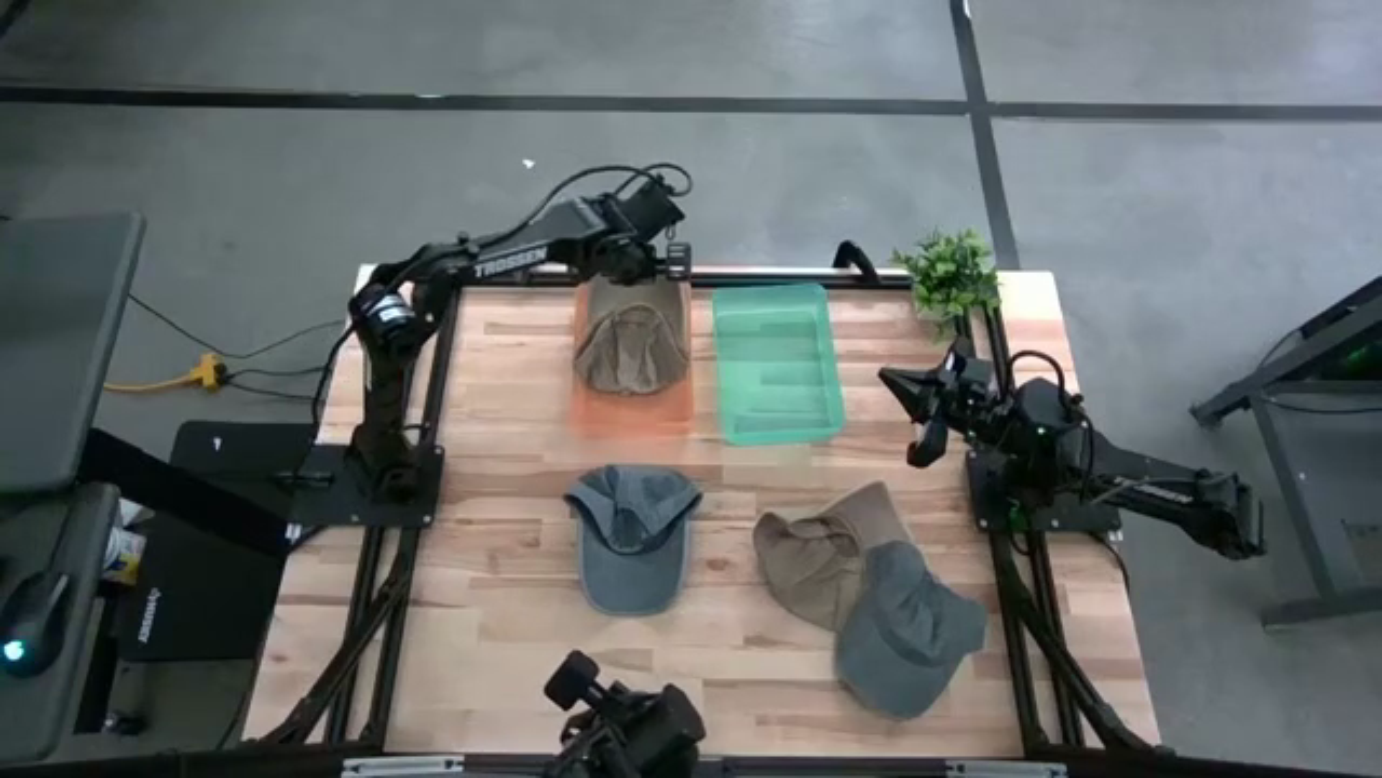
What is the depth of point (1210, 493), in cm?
82.7
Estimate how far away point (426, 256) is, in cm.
72.8
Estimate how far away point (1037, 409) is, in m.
0.79
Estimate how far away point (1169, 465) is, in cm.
84.4
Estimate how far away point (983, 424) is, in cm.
86.0
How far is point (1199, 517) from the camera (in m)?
0.88
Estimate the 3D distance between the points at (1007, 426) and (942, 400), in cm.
8.3
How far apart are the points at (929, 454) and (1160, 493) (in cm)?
29.4
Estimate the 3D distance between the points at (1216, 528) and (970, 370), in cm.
37.3
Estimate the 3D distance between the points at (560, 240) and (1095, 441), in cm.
69.9
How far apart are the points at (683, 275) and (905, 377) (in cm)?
33.6
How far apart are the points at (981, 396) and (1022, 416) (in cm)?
5.1
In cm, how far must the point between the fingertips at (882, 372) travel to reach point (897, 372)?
1.9
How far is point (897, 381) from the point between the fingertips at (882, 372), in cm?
2.5
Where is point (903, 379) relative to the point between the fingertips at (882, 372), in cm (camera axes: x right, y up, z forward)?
2.4, -0.9, -1.5
